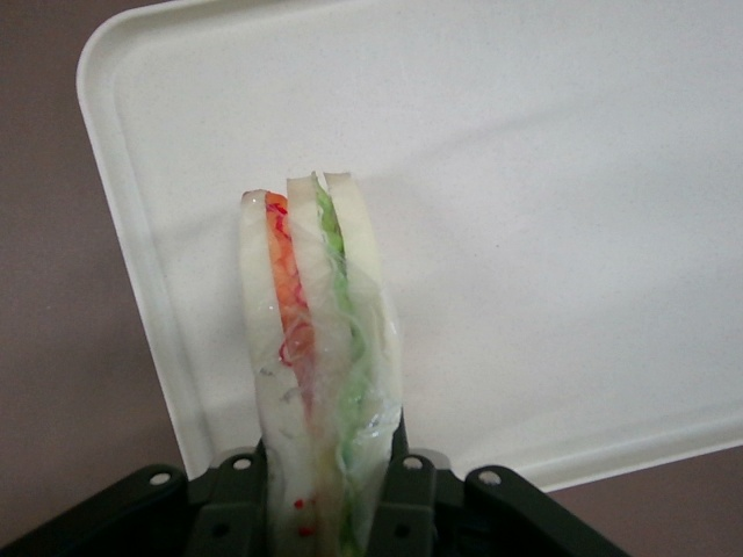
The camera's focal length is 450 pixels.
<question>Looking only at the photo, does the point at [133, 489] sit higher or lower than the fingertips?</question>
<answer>lower</answer>
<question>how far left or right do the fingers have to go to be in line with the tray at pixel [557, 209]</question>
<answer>4.1 inches to the right</answer>
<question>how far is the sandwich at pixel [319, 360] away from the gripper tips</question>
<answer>1.9 inches</answer>
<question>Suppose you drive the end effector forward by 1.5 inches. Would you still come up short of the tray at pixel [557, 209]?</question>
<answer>yes</answer>
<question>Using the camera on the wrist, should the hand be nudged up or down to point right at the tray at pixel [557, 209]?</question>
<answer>up</answer>
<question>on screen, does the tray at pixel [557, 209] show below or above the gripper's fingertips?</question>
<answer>above</answer>
